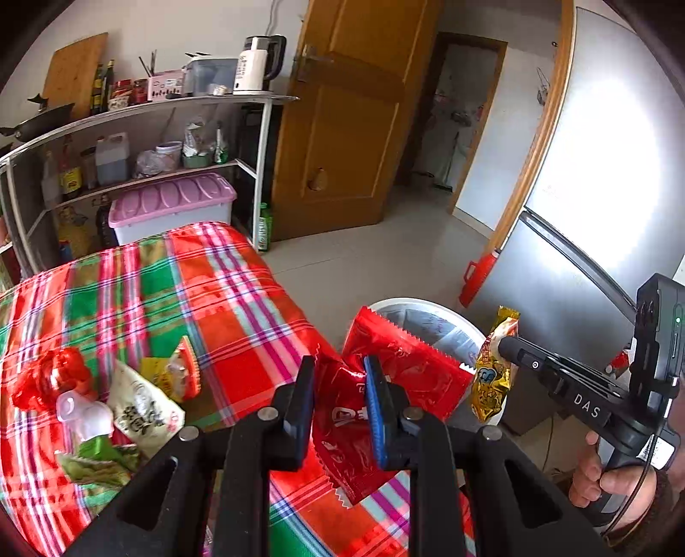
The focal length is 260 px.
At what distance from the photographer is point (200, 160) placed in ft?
3.016

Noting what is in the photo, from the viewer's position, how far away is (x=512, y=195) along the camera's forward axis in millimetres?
967

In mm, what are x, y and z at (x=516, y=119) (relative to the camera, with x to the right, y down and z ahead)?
(1529, -1507, 1490)

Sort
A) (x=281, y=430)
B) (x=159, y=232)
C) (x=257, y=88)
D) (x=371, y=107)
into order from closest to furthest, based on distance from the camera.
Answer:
(x=281, y=430) → (x=257, y=88) → (x=159, y=232) → (x=371, y=107)

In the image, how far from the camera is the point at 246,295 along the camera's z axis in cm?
27.2

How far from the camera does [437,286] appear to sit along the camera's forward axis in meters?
1.318

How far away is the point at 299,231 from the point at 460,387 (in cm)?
132.3

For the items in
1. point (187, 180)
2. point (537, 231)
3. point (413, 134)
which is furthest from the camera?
point (413, 134)

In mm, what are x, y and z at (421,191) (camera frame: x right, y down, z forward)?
(935, -1163, 2711)

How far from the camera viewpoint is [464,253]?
1729mm

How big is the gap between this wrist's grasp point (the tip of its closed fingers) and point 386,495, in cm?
11.9

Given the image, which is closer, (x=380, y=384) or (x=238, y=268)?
(x=380, y=384)

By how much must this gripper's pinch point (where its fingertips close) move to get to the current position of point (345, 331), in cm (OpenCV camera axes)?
(2.5, 10.0, 83.1)

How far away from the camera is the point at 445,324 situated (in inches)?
15.96

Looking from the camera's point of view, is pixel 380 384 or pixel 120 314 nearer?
pixel 380 384

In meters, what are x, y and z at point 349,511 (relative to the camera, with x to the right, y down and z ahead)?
(0.007, 0.150, 0.137)

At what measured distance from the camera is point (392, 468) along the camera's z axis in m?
0.064

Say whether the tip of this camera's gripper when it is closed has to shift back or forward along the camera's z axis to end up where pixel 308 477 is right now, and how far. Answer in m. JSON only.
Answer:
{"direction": "forward", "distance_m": 0.022}

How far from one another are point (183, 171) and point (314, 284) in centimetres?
77.2

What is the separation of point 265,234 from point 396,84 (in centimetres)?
104.3

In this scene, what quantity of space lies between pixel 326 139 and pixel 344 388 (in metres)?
1.221

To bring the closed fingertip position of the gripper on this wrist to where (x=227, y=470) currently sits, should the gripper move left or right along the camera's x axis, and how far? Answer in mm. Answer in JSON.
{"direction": "left", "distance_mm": 27}

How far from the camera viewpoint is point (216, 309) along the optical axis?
0.249m

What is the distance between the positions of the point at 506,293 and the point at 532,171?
0.668 m

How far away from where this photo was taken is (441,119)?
2528 millimetres

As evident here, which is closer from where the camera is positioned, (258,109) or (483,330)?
(483,330)

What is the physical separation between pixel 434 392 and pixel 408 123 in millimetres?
1581
